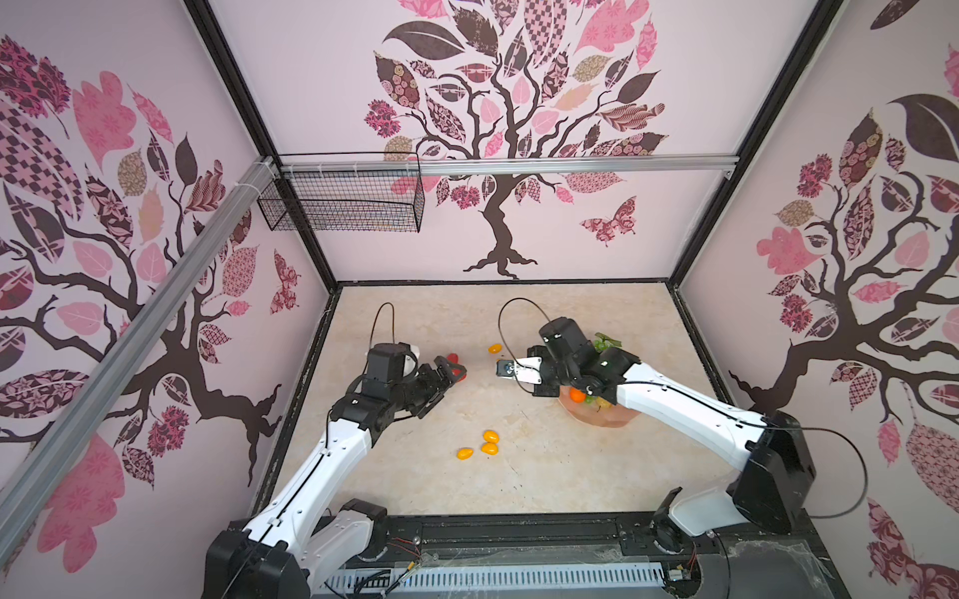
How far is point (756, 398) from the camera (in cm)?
93.8
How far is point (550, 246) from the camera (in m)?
1.194
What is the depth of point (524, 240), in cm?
117.4
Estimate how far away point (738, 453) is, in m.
0.442
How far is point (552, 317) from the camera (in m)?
1.143
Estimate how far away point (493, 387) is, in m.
0.991
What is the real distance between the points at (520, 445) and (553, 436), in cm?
9.0
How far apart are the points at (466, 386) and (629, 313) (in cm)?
58.2
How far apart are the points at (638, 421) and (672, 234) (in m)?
0.643
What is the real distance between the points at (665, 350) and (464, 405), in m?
0.607
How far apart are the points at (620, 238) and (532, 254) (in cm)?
28.4
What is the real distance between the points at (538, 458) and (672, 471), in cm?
31.3
